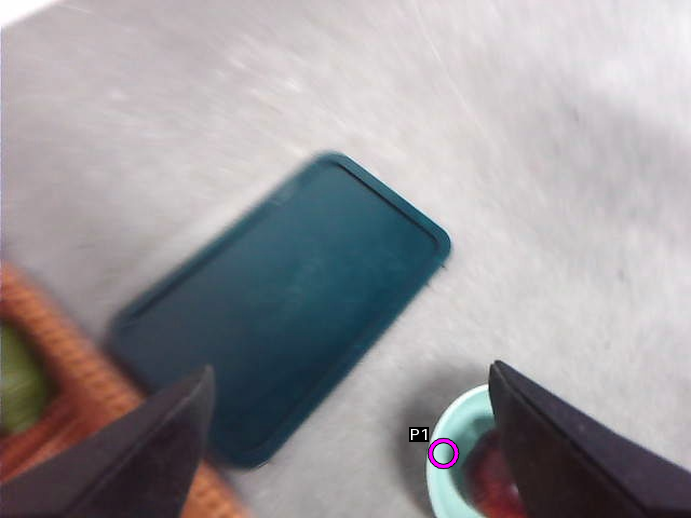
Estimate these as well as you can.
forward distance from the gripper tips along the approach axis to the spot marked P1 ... 18.4 cm.
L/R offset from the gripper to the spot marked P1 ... 6.5 cm to the right.
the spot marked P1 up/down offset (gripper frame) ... 19.0 cm down.
